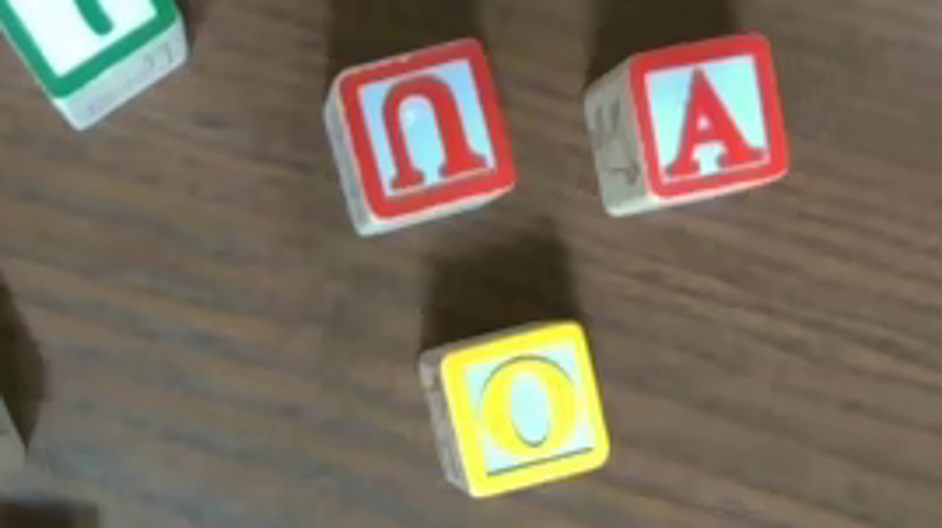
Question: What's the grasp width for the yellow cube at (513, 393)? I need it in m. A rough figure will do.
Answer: 0.03 meters

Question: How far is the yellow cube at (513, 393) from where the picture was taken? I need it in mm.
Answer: 226 millimeters

